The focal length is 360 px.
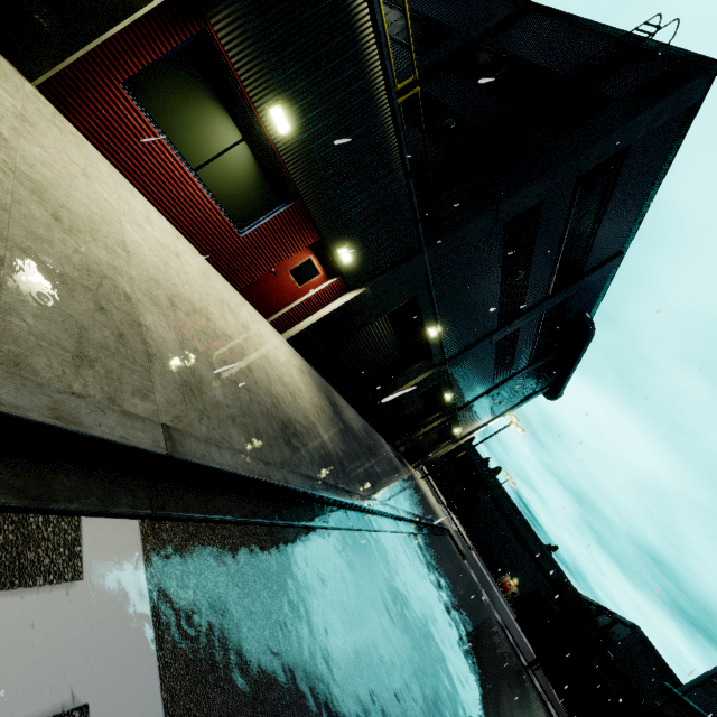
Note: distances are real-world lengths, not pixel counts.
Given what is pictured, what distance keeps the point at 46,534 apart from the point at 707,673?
172ft

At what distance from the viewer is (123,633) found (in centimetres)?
214

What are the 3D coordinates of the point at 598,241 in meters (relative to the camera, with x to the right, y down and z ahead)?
(10.44, -5.09, 15.58)

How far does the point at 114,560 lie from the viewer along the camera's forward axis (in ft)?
7.69

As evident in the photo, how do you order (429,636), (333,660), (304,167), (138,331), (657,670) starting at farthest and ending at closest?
1. (657,670)
2. (429,636)
3. (304,167)
4. (333,660)
5. (138,331)

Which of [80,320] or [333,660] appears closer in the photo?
[80,320]

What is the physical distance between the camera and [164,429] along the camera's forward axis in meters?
3.10

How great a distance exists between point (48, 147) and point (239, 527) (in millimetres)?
4835

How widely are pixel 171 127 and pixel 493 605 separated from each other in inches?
1413

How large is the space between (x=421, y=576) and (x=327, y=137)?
11646 mm

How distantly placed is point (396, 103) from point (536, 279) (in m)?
11.2

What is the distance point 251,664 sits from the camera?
288 cm

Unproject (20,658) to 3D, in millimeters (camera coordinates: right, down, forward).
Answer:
(-1569, 1392, 1665)

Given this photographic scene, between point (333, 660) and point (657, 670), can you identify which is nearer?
point (333, 660)

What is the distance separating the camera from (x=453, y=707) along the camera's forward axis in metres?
6.61

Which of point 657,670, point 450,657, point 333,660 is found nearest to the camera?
point 333,660

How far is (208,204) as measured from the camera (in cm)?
704

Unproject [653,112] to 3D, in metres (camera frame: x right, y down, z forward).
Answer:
(8.74, -7.28, 10.61)

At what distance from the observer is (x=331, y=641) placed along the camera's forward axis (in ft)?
13.6

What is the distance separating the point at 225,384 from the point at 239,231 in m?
4.35

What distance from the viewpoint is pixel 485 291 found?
14.4 meters

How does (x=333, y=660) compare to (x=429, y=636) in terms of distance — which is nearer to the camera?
(x=333, y=660)

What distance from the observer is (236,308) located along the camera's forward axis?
25.3 ft
